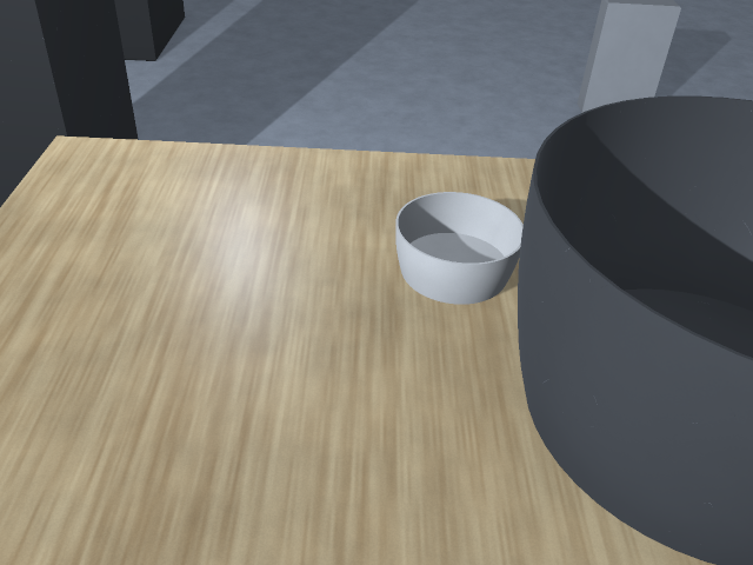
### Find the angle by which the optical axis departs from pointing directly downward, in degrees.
52°.

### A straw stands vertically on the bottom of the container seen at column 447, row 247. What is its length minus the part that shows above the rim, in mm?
28 mm.

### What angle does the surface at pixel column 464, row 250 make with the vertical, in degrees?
90°.

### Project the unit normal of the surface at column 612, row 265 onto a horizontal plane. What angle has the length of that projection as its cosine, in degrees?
14°.

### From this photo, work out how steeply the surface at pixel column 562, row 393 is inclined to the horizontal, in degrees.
82°.

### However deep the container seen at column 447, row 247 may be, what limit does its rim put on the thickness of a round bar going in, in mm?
74 mm.

